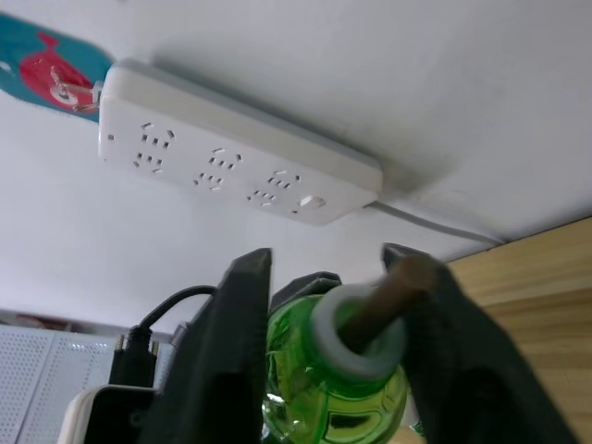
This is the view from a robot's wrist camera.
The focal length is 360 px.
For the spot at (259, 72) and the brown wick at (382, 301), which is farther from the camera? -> The spot at (259, 72)
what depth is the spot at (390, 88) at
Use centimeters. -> 20.9 cm
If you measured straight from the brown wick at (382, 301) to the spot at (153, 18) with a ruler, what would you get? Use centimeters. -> 18.3 cm
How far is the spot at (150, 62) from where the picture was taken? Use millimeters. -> 203 mm
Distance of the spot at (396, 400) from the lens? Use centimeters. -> 8.0 cm
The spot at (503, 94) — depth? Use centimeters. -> 20.1 cm
